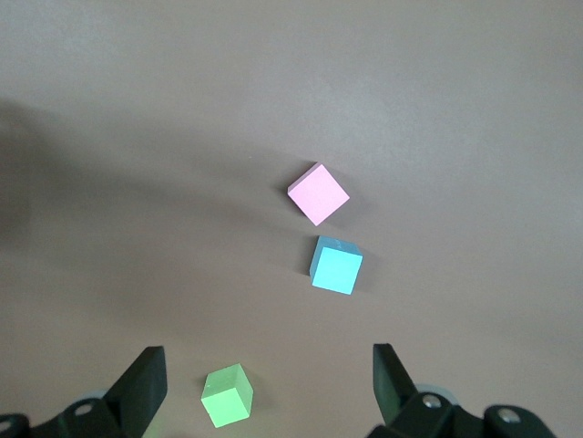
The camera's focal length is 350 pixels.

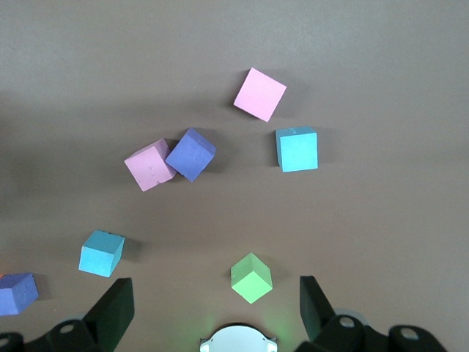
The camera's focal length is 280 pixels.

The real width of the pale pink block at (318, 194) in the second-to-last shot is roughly 6.0 cm.
